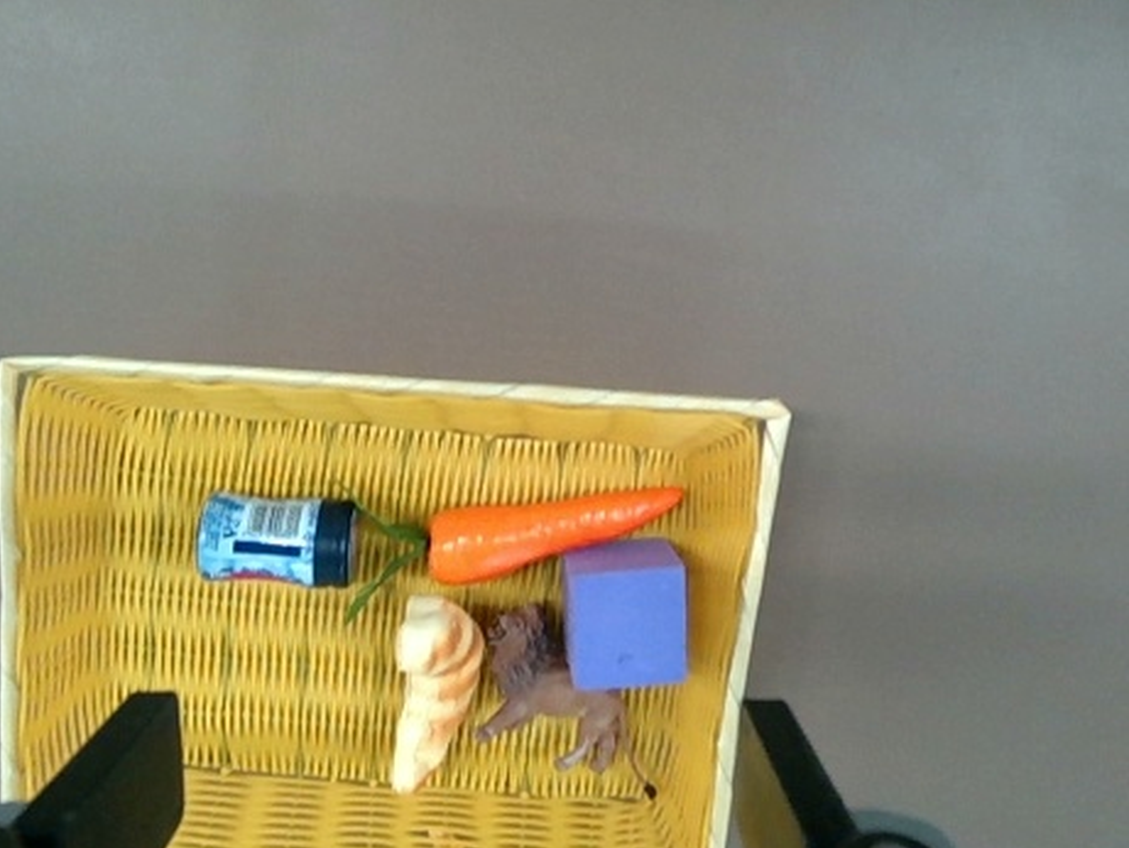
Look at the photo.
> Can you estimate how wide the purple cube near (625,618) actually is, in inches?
Somewhere near 2.5 in.
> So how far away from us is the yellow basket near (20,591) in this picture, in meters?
It's roughly 0.482 m from the lens.
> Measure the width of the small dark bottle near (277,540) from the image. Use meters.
Probably around 0.042 m.
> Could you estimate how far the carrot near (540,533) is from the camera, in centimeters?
I'd estimate 51.0 cm.
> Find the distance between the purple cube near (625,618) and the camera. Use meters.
0.486 m.
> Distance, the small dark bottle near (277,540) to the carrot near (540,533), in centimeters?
13.7 cm or so.
